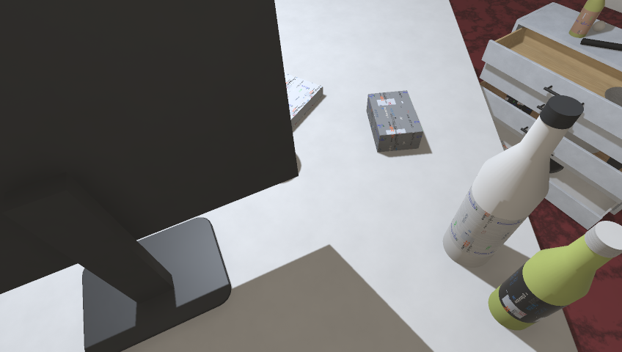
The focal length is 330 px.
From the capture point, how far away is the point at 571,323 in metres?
1.28

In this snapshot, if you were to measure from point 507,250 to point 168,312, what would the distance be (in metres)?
0.55

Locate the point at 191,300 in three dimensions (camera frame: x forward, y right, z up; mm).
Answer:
(515, -185, -192)

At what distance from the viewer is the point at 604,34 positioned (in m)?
1.41

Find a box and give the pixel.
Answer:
(393, 121)

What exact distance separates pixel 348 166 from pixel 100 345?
501 mm

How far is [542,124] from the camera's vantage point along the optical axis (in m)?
0.33

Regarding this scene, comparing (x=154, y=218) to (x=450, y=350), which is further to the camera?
(x=450, y=350)

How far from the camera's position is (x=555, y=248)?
0.37 metres

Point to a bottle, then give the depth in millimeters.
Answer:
[554,278], 362 millimeters

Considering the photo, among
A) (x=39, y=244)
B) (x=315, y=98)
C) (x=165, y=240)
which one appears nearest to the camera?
(x=39, y=244)

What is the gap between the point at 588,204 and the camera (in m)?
1.57

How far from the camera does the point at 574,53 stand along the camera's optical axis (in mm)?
1433

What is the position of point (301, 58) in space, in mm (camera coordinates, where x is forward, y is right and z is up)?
(914, -27, 322)

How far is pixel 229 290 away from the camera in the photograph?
1.715ft

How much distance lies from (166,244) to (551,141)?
22.39 inches

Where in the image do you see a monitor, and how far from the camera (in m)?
(135, 149), 0.347 m

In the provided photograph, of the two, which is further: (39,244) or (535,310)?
(535,310)

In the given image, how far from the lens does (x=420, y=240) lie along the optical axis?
0.57 metres
